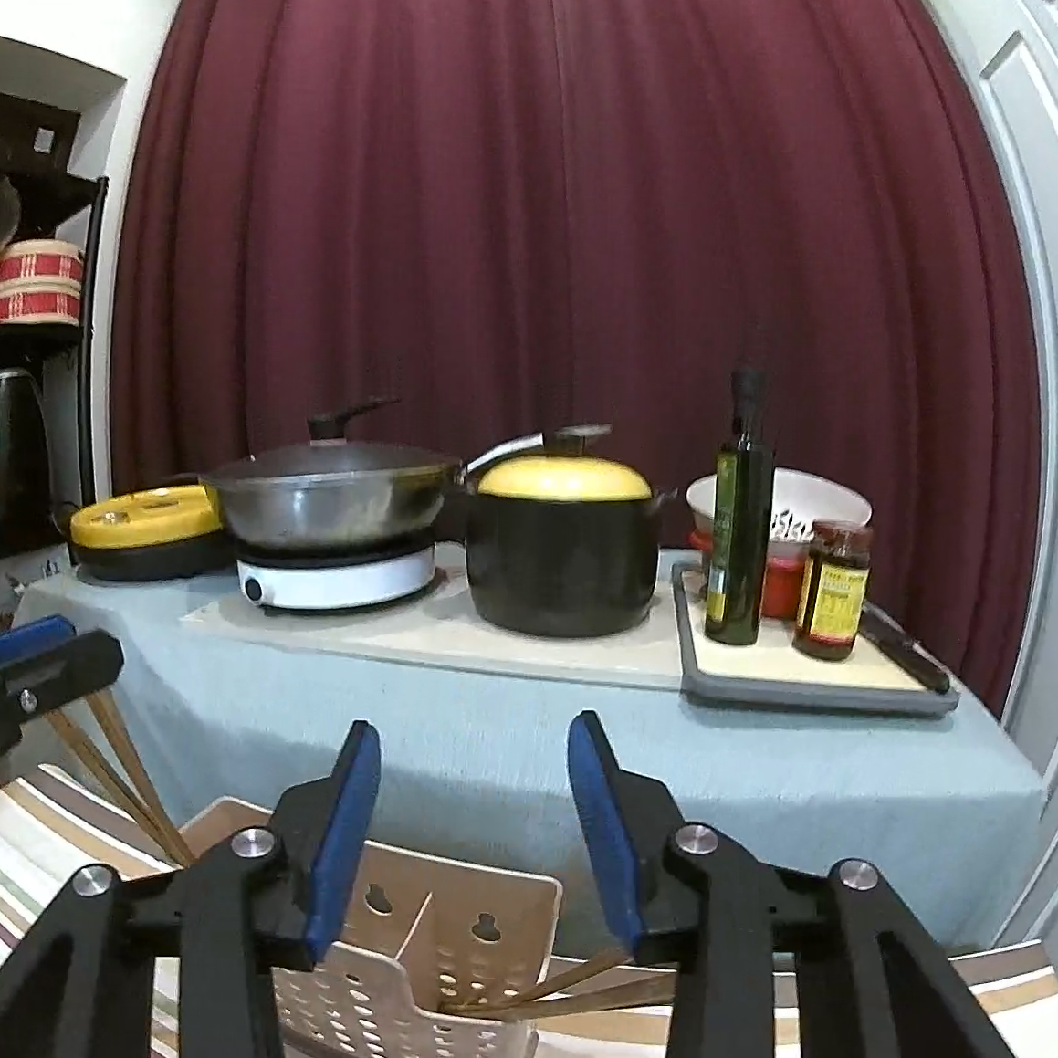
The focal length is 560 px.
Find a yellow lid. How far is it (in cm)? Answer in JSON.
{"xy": [534, 476], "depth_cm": 55.2}
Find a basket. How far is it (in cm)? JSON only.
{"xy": [432, 934], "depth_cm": 24.7}
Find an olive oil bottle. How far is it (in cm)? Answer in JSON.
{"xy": [747, 465], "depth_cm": 46.5}
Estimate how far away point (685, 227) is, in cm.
69.8
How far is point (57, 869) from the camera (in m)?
0.352
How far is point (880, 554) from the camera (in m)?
0.734
